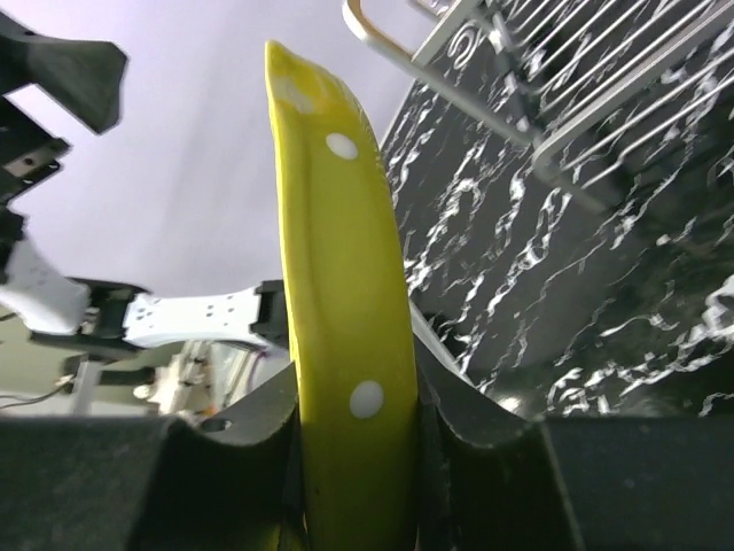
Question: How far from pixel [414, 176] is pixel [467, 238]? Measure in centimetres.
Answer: 16.2 centimetres

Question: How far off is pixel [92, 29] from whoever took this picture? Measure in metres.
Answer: 0.591 metres

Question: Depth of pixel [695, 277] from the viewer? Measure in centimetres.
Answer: 29.3 centimetres

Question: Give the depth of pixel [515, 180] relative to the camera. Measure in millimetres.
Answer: 454 millimetres

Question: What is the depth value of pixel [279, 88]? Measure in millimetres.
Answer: 100 millimetres

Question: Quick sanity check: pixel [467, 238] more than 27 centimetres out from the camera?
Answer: yes

